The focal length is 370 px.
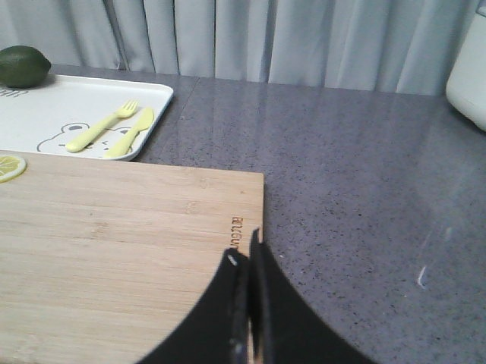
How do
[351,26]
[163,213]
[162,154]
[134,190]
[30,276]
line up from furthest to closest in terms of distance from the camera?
[351,26]
[162,154]
[134,190]
[163,213]
[30,276]

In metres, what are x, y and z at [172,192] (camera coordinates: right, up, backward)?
(-0.069, -0.020, -0.382)

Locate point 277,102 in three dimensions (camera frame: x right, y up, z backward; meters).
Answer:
(0.066, 0.125, -0.665)

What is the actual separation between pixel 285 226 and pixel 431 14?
1.644 ft

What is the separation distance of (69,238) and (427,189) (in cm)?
39.4

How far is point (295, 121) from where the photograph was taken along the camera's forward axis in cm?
60.1

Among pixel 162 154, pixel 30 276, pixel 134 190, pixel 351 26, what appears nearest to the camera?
pixel 30 276

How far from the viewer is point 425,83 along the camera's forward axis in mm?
721

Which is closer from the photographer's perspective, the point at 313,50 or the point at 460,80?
the point at 460,80

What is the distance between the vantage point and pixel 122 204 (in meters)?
0.361

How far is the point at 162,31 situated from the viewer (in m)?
0.718

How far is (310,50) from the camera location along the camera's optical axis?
0.713 meters

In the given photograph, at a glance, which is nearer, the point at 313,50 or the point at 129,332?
the point at 129,332

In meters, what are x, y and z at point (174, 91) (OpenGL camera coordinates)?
(-0.119, 0.149, -0.680)

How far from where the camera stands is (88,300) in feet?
0.875

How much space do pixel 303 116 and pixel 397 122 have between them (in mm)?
155

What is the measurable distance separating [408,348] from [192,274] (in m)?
0.165

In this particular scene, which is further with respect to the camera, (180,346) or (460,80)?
(460,80)

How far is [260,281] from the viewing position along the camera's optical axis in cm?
9.0

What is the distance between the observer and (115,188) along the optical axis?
0.382 m

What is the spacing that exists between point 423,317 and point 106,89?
1.881 ft

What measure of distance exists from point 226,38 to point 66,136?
35.6cm

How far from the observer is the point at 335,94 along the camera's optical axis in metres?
0.719
